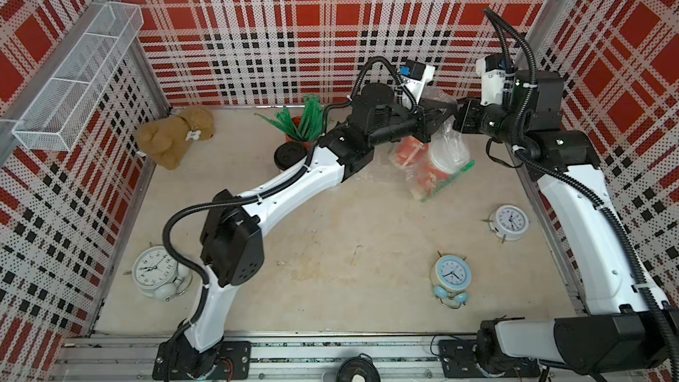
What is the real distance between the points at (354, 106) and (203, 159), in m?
0.651
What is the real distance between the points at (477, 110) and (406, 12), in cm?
48.8
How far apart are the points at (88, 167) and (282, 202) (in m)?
0.611
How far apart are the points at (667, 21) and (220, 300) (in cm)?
96.2
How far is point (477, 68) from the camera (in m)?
0.646
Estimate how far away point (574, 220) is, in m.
0.450
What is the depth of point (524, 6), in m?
0.978
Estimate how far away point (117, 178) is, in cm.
100.1
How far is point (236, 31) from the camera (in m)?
1.046
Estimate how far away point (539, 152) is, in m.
0.493
